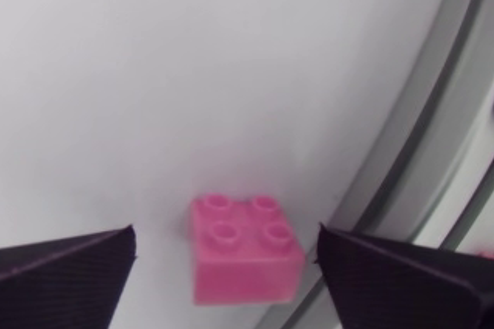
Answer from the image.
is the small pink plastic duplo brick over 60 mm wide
No.
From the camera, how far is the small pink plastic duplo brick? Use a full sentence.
In this image, the depth of the small pink plastic duplo brick is roughly 96 mm.
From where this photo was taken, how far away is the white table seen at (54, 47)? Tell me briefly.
The depth of the white table is 93 mm.
